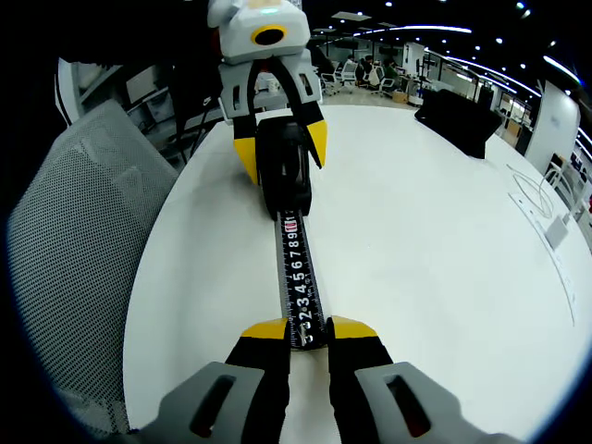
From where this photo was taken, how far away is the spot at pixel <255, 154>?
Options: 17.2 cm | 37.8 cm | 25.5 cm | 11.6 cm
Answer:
17.2 cm
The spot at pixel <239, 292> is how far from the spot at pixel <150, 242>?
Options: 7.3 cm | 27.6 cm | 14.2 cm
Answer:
14.2 cm
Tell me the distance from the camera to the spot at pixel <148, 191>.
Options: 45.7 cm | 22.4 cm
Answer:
22.4 cm
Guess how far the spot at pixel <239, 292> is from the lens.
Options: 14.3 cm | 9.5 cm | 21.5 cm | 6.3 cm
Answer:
14.3 cm
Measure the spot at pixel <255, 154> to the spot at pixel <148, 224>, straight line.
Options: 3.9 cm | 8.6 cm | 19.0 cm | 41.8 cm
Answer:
19.0 cm
